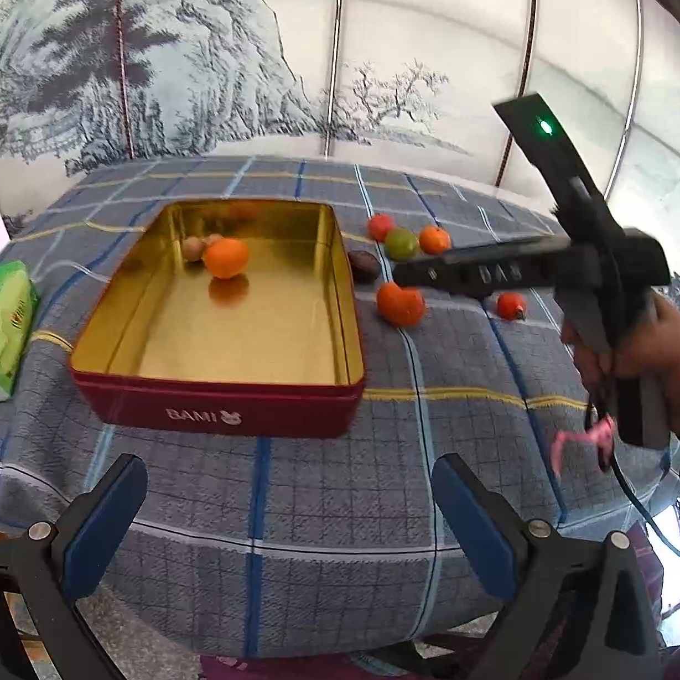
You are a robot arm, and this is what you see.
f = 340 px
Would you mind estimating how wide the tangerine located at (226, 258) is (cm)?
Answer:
Around 4.1cm, I'd say.
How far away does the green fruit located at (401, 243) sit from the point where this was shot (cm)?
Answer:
The camera is 32.8cm from the green fruit located at (401, 243).
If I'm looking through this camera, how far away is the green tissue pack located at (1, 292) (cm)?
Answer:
It's 21.5cm away.
